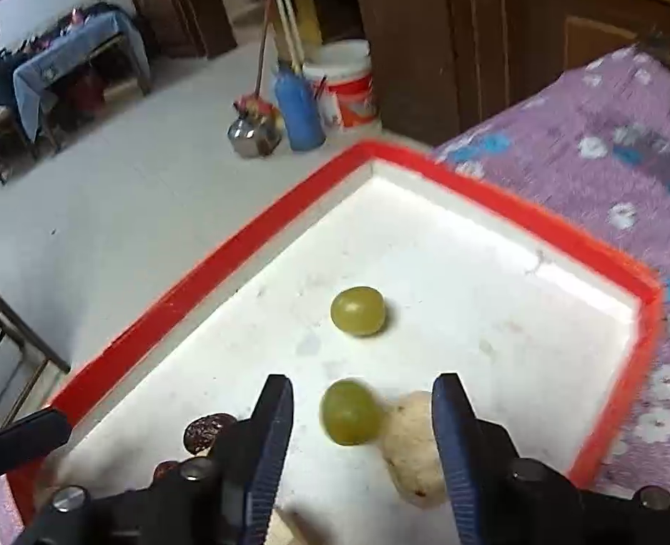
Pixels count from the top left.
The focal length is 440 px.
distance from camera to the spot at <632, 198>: 9.8 in
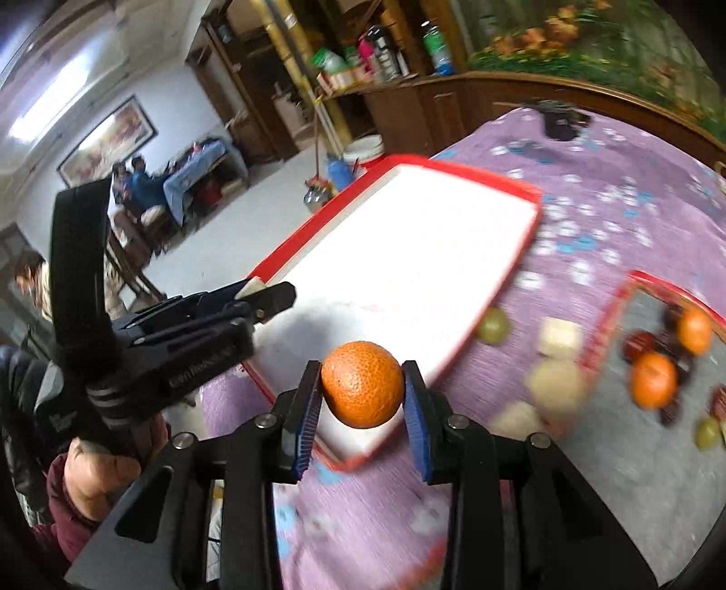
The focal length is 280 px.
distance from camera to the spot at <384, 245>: 10.6 in
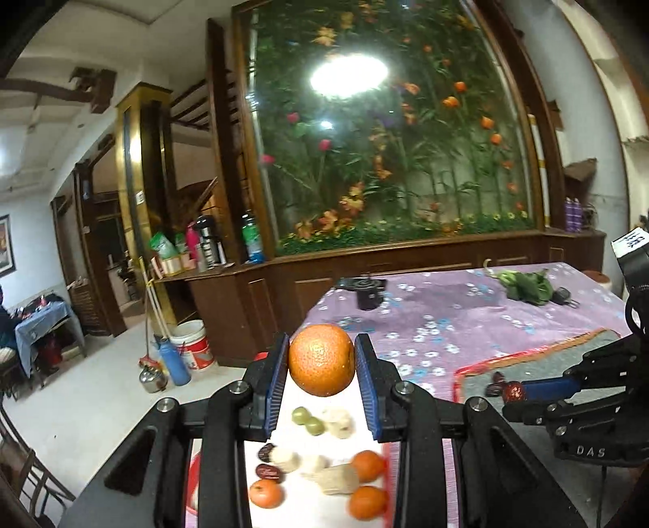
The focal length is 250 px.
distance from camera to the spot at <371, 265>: 55.6 in
